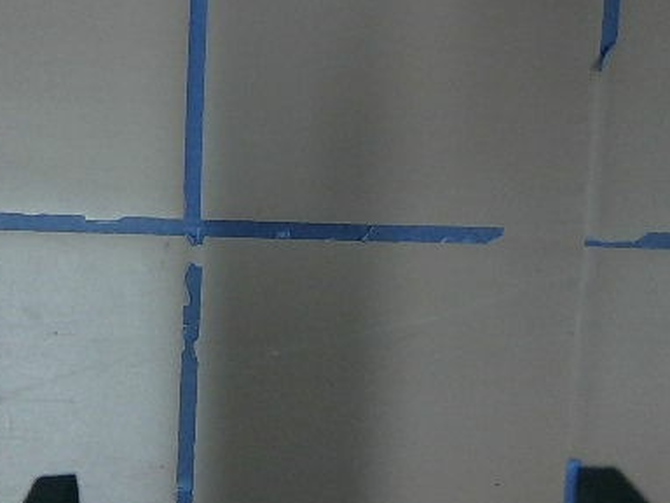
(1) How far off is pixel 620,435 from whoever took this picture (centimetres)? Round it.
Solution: 53 cm.
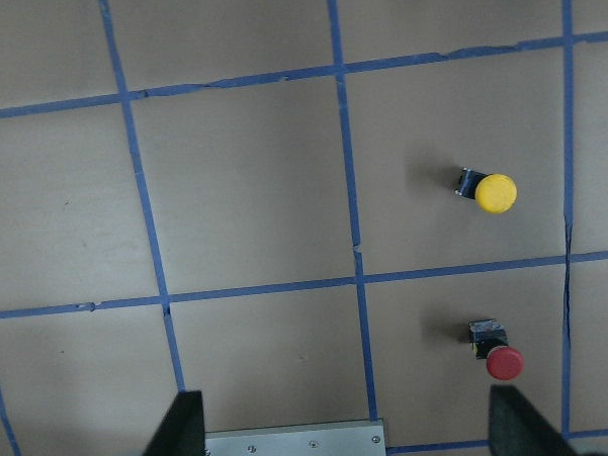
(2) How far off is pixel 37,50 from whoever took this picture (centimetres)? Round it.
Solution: 51 cm.
